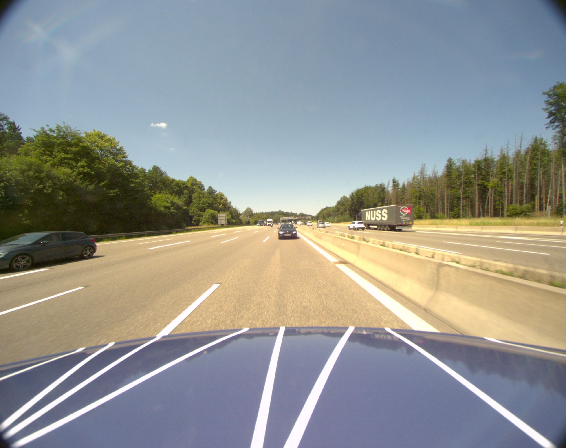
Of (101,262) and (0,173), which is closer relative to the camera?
(101,262)

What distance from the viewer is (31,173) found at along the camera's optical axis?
67.1 feet

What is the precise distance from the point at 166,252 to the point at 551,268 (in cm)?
1732

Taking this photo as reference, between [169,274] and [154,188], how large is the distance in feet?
199

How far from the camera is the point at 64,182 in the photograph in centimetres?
2130

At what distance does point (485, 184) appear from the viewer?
190 feet

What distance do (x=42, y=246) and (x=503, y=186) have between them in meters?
100

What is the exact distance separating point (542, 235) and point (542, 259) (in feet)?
61.2

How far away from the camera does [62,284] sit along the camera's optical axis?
6210 mm

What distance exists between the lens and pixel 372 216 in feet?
126

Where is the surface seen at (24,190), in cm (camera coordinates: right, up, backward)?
(-2439, 312, -1927)

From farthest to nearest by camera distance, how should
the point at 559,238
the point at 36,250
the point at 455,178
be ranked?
the point at 455,178, the point at 559,238, the point at 36,250

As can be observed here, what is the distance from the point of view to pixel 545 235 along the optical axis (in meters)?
20.0

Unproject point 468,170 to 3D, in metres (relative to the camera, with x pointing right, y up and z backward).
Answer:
(61.18, 17.56, -67.52)

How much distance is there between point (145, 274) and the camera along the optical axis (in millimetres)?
7197

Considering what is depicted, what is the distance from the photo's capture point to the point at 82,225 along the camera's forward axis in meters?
24.0

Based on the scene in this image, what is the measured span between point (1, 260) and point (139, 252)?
19.0 ft

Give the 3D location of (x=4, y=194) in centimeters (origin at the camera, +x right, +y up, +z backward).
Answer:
(-2435, 255, -1785)

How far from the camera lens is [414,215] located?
2769cm

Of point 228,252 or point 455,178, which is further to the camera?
point 455,178

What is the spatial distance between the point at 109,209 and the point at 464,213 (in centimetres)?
9292

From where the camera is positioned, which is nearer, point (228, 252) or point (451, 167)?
point (228, 252)

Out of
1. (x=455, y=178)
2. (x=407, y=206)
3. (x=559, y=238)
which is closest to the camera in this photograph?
(x=559, y=238)
